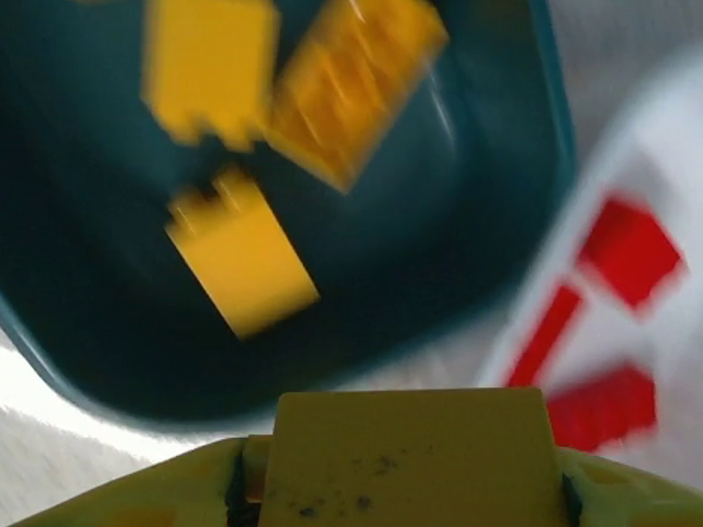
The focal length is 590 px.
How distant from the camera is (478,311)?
0.613ft

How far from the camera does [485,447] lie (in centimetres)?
7.4

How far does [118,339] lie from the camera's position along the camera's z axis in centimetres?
19.4

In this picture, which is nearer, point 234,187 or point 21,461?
point 234,187

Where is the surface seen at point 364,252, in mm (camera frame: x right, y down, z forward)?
(5, -5, 235)

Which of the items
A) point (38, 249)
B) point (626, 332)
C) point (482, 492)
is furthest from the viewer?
point (626, 332)

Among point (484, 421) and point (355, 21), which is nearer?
point (484, 421)

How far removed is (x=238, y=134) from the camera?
7.30 inches

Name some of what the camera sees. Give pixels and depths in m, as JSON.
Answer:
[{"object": "yellow brick", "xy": [409, 505], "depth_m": 0.069}, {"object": "teal tray", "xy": [46, 321], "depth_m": 0.163}]

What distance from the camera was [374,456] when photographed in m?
0.074

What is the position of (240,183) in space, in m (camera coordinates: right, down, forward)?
(-0.036, -0.026, 0.196)

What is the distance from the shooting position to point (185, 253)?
0.628ft

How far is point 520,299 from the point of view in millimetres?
185

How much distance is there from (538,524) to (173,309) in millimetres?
178

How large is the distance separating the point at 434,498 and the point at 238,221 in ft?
0.449

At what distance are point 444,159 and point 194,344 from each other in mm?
117

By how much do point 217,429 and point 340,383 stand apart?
3.9 cm

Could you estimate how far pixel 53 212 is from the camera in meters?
0.197
